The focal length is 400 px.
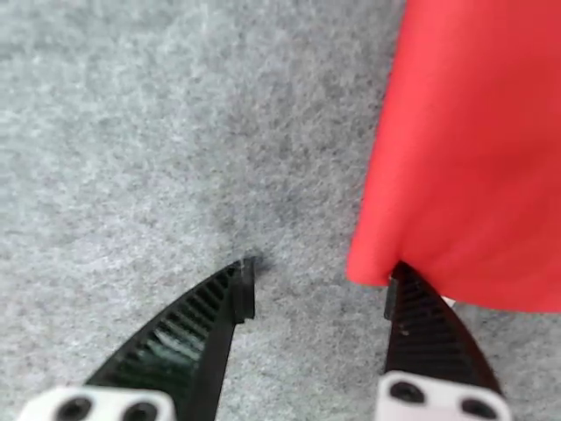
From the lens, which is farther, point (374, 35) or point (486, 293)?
point (486, 293)

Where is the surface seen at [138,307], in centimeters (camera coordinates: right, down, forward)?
(-4.2, 3.2, 12.7)

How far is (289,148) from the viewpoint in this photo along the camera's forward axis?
0.108m

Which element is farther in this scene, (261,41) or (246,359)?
(246,359)

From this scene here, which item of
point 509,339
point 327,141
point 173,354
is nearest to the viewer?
point 173,354

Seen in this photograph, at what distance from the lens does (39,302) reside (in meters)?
0.126

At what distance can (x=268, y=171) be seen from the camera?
0.110 metres

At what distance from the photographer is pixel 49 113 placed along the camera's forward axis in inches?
4.07

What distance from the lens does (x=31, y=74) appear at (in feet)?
0.326

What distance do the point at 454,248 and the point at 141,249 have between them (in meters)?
0.092

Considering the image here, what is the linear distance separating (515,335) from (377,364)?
0.156 ft

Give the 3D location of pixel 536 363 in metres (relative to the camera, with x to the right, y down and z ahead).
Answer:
(0.093, 0.055, 0.141)

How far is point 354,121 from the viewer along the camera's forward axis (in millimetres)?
106

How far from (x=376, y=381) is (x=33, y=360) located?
118 millimetres

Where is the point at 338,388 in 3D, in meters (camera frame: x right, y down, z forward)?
(0.024, 0.065, 0.143)

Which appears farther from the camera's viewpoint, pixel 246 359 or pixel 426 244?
pixel 246 359

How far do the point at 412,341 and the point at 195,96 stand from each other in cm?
7.8

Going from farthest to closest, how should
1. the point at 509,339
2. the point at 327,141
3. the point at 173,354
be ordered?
1. the point at 509,339
2. the point at 327,141
3. the point at 173,354

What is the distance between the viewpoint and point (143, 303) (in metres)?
0.127

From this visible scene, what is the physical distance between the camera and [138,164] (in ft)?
0.358

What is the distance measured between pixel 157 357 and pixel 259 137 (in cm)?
5.9

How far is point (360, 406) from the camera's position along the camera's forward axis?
14.7 cm

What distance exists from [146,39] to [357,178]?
65 mm
